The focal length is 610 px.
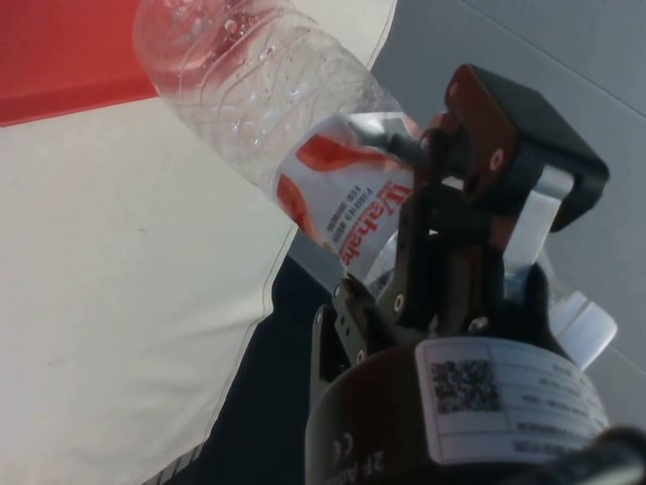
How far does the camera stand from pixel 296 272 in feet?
5.552

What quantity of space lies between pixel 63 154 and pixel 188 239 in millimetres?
210

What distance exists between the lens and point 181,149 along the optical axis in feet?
1.719

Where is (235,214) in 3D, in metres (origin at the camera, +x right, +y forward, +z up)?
(-0.097, 0.666, 0.042)

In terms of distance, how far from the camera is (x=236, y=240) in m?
0.708

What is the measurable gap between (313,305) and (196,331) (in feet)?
2.832

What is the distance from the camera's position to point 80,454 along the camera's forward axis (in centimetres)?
76.9

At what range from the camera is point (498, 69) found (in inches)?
47.02

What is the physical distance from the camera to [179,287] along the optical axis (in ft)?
2.227

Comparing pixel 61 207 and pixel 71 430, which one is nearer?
pixel 61 207

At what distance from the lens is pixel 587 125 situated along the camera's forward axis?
3.692 ft

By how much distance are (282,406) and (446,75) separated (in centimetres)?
78.7

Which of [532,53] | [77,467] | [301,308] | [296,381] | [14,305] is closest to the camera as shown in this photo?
[14,305]

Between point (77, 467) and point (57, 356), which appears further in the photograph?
point (77, 467)

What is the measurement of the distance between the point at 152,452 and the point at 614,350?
0.911 m

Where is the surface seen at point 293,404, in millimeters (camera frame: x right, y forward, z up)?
(-71, 1373, -337)

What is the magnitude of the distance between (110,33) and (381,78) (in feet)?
3.371

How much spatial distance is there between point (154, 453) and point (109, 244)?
548 millimetres

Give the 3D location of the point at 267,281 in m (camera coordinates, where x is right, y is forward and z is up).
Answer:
(-0.080, 0.856, -0.039)

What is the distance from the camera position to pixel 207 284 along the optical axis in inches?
28.56

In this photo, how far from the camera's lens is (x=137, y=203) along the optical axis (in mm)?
528

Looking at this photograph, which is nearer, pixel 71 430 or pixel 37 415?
pixel 37 415

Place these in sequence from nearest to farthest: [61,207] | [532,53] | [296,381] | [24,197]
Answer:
[24,197]
[61,207]
[532,53]
[296,381]
